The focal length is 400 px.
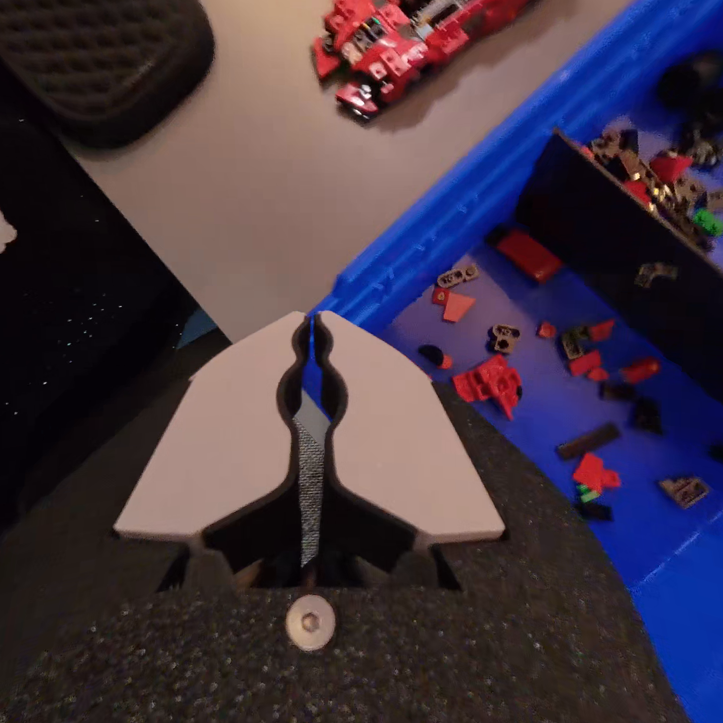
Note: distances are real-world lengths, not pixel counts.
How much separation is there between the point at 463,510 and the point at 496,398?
0.164 meters

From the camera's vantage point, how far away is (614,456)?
0.232 m

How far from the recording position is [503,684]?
0.049 m

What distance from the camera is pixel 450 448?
0.082 meters

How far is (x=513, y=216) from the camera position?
9.44 inches

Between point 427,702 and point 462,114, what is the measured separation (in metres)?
0.281

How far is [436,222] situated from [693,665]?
204 mm

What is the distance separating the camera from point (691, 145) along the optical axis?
0.790 ft

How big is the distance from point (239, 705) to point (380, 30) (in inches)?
11.56

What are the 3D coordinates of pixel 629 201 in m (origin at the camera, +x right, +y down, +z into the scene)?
(0.103, -0.064, 0.168)

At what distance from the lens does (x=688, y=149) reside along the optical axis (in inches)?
9.51

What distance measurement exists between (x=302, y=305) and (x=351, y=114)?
125mm

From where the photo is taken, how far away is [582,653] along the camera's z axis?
5.6 cm

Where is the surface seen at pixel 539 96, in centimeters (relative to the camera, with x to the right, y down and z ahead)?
(6.0, -9.2, 14.3)

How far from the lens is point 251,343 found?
106 mm

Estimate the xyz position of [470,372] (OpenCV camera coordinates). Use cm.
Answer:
(5.8, 0.5, 23.0)

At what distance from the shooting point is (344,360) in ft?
0.337
